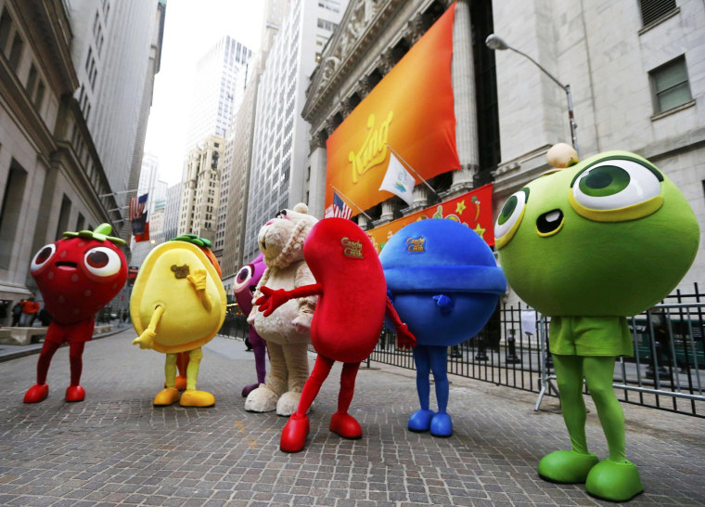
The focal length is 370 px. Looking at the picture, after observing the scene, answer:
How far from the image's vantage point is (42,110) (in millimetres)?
18125

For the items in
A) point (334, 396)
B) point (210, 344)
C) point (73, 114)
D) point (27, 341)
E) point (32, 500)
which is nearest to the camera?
point (32, 500)

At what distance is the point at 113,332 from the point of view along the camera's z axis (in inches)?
952

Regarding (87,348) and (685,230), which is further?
(87,348)

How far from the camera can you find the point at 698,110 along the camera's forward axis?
10086 millimetres

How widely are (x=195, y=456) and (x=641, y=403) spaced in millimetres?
5324

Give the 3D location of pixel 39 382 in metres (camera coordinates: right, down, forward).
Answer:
(-3.96, 1.63, 4.62)

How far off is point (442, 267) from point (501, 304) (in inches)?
489

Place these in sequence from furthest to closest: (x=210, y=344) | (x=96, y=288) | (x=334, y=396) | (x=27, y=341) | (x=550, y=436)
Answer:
(x=210, y=344)
(x=27, y=341)
(x=334, y=396)
(x=96, y=288)
(x=550, y=436)

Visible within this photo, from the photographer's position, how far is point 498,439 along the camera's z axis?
3602 millimetres

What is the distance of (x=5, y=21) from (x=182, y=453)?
19726 mm

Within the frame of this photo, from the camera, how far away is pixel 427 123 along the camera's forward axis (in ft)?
57.9

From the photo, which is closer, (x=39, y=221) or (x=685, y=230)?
(x=685, y=230)

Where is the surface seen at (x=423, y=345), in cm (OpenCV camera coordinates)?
(75, 97, 384)

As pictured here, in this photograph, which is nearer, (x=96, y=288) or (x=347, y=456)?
(x=347, y=456)

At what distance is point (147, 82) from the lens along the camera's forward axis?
66188mm

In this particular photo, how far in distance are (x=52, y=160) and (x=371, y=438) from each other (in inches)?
933

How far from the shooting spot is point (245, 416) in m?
4.11

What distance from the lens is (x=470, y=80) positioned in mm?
17719

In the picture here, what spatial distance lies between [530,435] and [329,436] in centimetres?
207

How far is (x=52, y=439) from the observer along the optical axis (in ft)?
10.4

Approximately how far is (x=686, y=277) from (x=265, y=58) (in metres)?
79.3

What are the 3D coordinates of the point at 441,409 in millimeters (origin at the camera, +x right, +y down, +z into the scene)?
(908, 1593, 3746)
